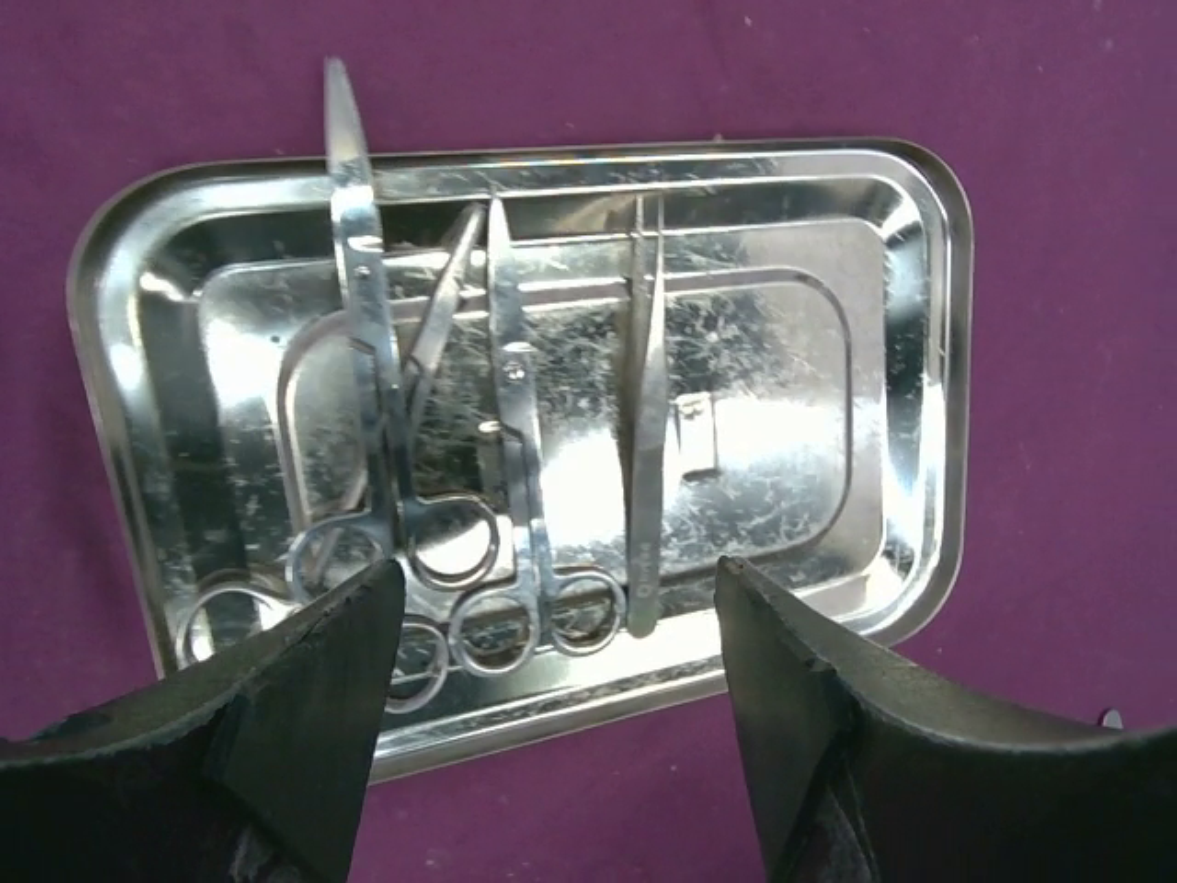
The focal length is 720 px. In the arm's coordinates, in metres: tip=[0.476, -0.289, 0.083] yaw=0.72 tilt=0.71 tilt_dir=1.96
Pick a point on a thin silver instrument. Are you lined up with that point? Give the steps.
Thin silver instrument: at (537, 587)
Going straight down, the gripper lands at: (513, 499)
Offset right in the picture ~ 0.007 m
Offset up in the picture ~ -0.027 m
Picture right, in the arm's axes = (cos(yaw), sin(yaw)) = (cos(0.72), sin(0.72)) = (0.752, 0.659)
Picture up, in the arm's axes = (-sin(yaw), cos(yaw)) = (-0.659, 0.752)
Move = offset right * picture right + offset up * picture up = 0.007 * (0.752, 0.659) + (-0.027) * (-0.659, 0.752) = (0.023, -0.016) m
Target = tip + move = (0.476, -0.289) + (0.023, -0.016) = (0.499, -0.305) m
Length of the move = sqrt(0.023**2 + (-0.016)**2) = 0.028 m
Lined up (within 0.02 m)? 0.028 >= 0.02, so no
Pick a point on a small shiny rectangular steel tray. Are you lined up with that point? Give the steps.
Small shiny rectangular steel tray: at (819, 258)
Going straight down, the gripper lands at: (513, 499)
Offset right in the picture ~ 0.095 m
Offset up in the picture ~ 0.070 m
Picture right, in the arm's axes = (cos(yaw), sin(yaw)) = (cos(0.72), sin(0.72)) = (0.752, 0.659)
Picture up, in the arm's axes = (-sin(yaw), cos(yaw)) = (-0.659, 0.752)
Move = offset right * picture right + offset up * picture up = 0.095 * (0.752, 0.659) + 0.070 * (-0.659, 0.752) = (0.025, 0.115) m
Target = tip + move = (0.476, -0.289) + (0.025, 0.115) = (0.501, -0.174) m
Length of the move = sqrt(0.025**2 + 0.115**2) = 0.118 m
Lined up (within 0.02 m)? 0.118 >= 0.02, so no
